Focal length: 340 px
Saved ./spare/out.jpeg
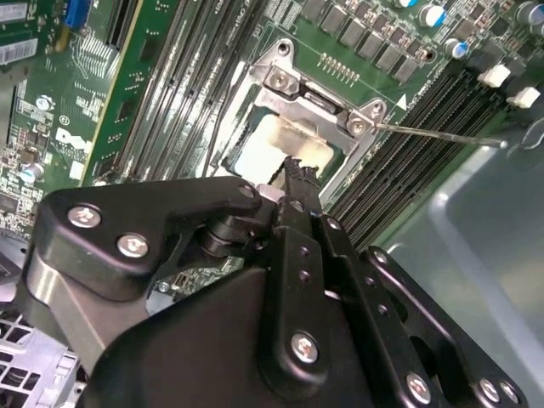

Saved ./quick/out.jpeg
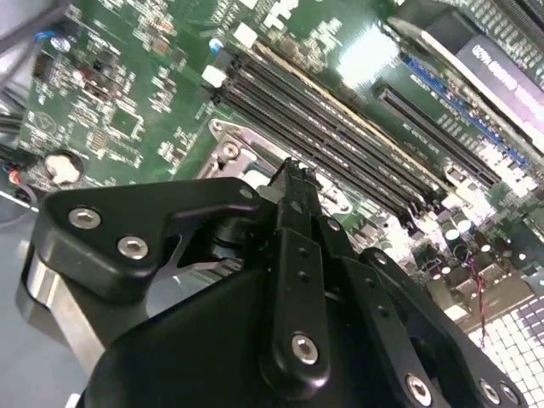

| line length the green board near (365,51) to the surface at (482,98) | 3 inches |
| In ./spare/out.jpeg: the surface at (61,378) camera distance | 9 inches |
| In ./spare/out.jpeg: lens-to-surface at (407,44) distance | 6 inches |
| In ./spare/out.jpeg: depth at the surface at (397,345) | 3 inches |
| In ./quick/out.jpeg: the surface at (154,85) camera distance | 7 inches |
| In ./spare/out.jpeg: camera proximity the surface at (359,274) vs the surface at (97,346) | the surface at (97,346) |
